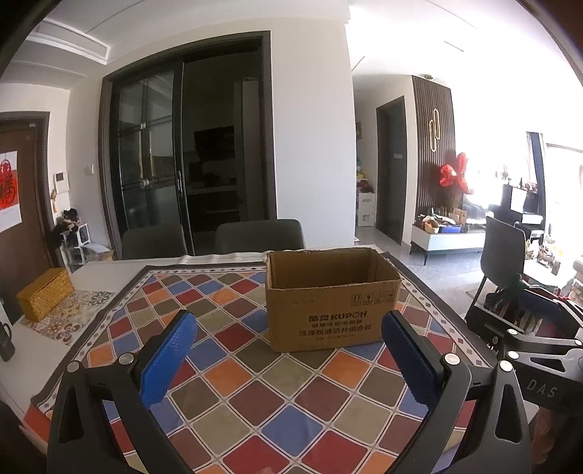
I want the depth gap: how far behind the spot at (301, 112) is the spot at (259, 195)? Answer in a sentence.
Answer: How much farther the spot at (259, 195) is than the spot at (301, 112) from the camera: 0.34 metres.
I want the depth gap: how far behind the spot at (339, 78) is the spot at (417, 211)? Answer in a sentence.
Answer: How much farther the spot at (417, 211) is than the spot at (339, 78) from the camera: 1.15 metres.
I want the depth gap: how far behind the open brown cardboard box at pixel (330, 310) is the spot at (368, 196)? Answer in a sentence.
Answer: How much farther the spot at (368, 196) is than the open brown cardboard box at pixel (330, 310) from the camera: 3.20 metres.
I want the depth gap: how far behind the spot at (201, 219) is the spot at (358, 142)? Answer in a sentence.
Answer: How much farther the spot at (358, 142) is than the spot at (201, 219) from the camera: 0.70 metres.
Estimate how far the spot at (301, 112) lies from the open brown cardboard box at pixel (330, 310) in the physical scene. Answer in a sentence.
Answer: A string stretched from the open brown cardboard box at pixel (330, 310) to the spot at (301, 112) would measure 1.44 metres.
